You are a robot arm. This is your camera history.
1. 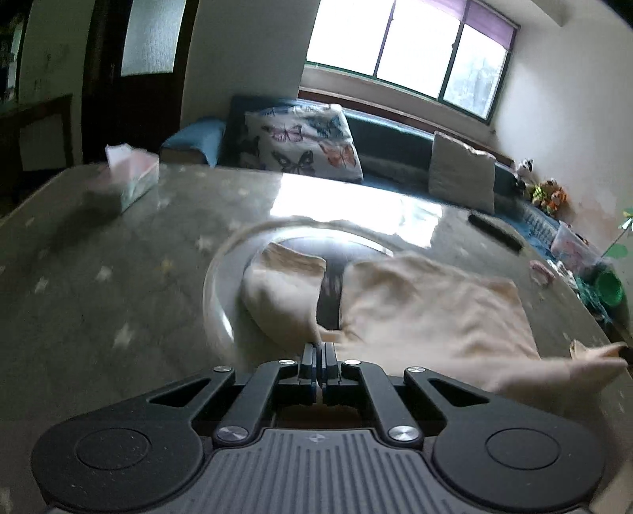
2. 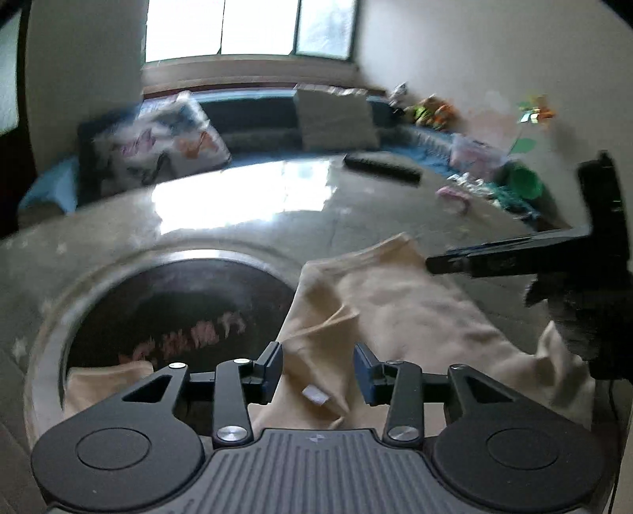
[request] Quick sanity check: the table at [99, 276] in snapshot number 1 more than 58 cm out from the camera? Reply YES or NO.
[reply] NO
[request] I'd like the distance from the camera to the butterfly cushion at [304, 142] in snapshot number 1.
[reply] around 146.2 cm
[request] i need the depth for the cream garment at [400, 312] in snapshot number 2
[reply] around 25.4 cm
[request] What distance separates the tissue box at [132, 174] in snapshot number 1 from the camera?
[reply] around 36.8 cm
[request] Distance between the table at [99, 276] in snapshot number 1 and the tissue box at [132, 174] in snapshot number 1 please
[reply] around 19.4 cm
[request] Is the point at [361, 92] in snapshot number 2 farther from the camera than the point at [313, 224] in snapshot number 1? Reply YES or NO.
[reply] YES
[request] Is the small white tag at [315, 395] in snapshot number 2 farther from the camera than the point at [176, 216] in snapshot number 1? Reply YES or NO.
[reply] NO
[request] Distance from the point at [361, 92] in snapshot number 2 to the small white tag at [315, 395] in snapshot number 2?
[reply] around 223.3 cm
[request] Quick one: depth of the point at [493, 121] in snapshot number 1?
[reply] around 245.6 cm
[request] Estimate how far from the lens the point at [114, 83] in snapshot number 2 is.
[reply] around 111.8 cm
